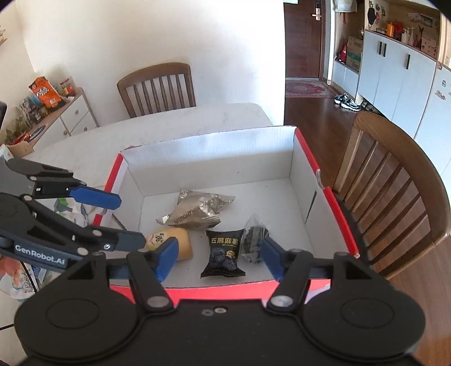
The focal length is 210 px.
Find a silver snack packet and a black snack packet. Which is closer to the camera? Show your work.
Silver snack packet: pixel (197, 211), depth: about 28.9 cm
Black snack packet: pixel (224, 253), depth: about 25.6 cm
Compare the depths: 25.6 < 28.9
Closer to the camera: black snack packet
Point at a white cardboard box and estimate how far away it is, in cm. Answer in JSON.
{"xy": [211, 146], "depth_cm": 31.2}
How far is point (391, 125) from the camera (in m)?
0.41
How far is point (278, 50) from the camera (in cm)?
98.9
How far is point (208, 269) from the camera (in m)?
0.25
